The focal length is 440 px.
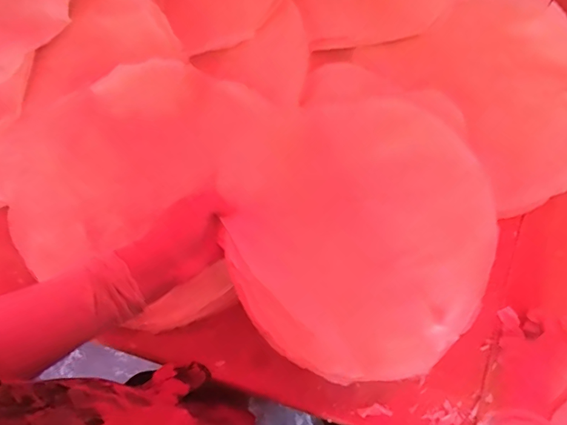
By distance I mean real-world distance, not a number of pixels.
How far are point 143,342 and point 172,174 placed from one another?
217mm

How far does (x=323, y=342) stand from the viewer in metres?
0.49

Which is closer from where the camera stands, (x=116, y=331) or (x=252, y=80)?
(x=116, y=331)

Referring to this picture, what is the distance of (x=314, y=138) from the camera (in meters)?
0.61

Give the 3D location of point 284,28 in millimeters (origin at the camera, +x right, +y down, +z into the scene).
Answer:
(2, -270, 646)

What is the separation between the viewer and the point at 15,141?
0.60m

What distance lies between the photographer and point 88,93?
1.992 ft

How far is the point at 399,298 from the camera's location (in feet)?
1.77

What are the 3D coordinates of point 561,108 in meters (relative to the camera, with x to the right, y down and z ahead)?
(0.391, -0.147, 0.605)

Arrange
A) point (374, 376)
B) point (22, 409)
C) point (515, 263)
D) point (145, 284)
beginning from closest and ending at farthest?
point (22, 409)
point (145, 284)
point (374, 376)
point (515, 263)

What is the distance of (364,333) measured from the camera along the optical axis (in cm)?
51.5

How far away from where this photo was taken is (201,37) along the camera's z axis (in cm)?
64.7

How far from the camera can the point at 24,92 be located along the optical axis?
636 mm

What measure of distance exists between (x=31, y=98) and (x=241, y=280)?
41.7 centimetres

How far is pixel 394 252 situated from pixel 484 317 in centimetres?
13.6

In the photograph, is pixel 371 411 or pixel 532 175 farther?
pixel 532 175

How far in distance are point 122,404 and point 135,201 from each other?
1.052 feet

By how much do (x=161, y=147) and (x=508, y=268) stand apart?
0.48 meters

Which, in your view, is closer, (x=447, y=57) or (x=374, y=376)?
(x=374, y=376)

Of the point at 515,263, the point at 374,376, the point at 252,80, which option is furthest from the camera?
the point at 252,80

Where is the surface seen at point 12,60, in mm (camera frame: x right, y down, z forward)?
(-373, -210, 620)

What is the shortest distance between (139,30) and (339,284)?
0.45 metres

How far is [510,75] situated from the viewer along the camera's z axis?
0.62 meters
